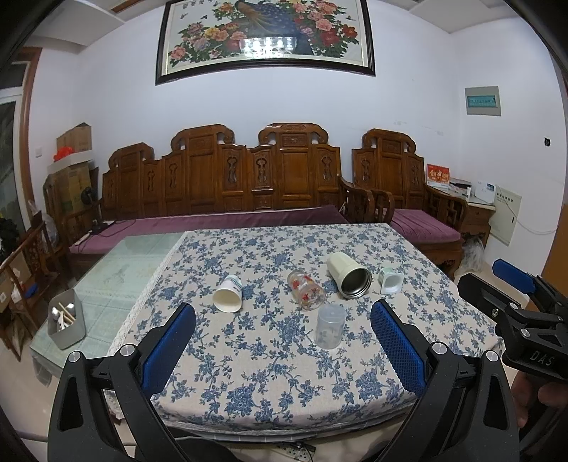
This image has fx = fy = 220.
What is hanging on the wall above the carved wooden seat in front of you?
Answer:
A framed picture of flowers
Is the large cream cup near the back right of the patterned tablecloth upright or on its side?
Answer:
It is lying on its side.
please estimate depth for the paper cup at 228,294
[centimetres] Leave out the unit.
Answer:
48.6
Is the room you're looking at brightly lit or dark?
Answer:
Brightly lit
